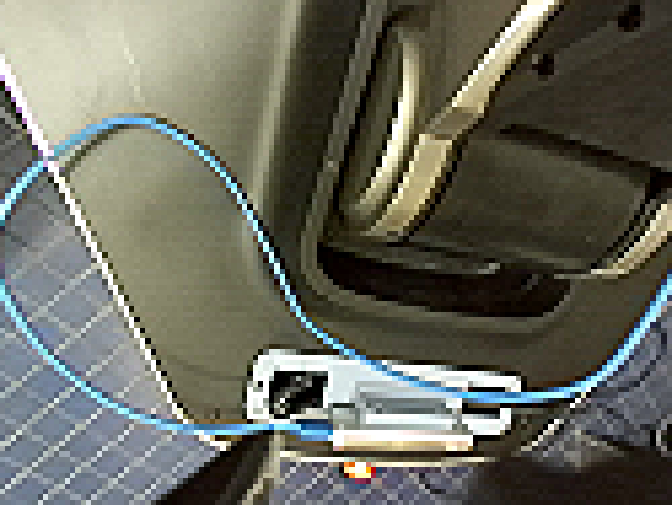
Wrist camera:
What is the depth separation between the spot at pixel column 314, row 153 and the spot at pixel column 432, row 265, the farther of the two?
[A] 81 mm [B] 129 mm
[A]
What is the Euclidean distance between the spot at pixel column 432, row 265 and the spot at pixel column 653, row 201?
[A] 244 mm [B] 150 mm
[B]
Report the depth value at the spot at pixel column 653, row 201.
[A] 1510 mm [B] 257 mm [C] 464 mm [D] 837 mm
[B]
